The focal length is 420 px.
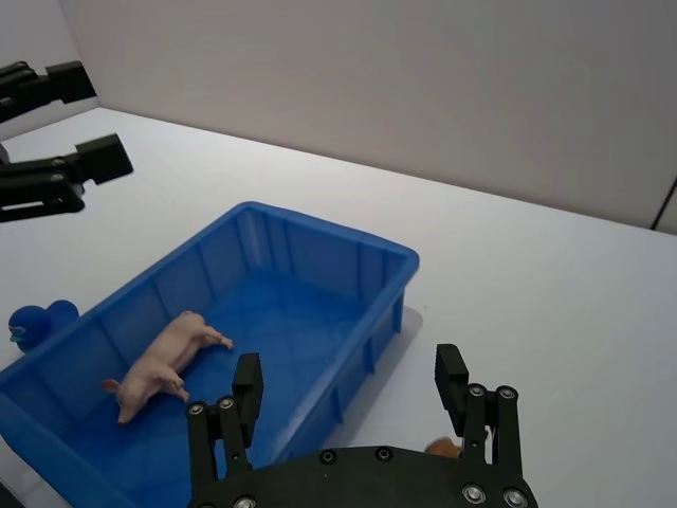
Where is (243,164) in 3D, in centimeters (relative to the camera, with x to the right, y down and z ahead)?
(-13.3, -12.8, 59.3)

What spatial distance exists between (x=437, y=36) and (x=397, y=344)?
32.8cm

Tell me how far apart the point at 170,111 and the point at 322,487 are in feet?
2.460

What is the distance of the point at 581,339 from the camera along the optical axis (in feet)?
1.088

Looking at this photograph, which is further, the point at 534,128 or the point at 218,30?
the point at 218,30

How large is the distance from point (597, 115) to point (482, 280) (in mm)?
204

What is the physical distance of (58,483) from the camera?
0.641ft

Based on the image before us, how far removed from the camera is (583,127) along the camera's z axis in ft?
1.382

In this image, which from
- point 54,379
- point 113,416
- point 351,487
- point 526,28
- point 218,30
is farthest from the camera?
point 218,30

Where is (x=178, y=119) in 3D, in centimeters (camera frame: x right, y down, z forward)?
(-27.7, -23.7, 72.4)

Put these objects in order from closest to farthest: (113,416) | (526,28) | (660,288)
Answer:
1. (113,416)
2. (660,288)
3. (526,28)

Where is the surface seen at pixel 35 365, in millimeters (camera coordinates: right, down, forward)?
(-184, 68, 252)

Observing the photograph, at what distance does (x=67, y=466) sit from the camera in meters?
0.201

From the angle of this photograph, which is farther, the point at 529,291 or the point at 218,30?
the point at 218,30

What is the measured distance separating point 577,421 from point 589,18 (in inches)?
13.51

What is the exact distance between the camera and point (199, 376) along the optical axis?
31.7cm

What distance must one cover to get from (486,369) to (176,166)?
1.615 feet

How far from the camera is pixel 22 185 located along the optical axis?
0.172 meters

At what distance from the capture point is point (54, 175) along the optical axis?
176 millimetres

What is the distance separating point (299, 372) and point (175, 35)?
1.835 ft

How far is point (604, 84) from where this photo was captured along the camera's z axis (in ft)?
1.283

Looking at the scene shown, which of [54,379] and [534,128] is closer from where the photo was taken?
[54,379]

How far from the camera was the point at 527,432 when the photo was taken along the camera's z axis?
10.87 inches
